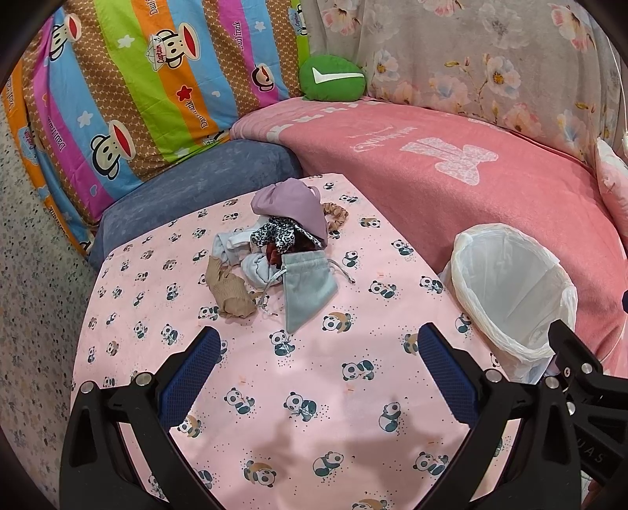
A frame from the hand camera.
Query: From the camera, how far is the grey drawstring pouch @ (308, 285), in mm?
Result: 284
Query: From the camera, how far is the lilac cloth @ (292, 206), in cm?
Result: 28.0
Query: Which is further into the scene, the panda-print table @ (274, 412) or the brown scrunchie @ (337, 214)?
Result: brown scrunchie
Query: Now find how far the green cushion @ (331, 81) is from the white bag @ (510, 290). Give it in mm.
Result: 1181
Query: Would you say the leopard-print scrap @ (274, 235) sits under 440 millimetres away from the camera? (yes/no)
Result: Yes.
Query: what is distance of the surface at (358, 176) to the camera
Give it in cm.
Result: 57.3
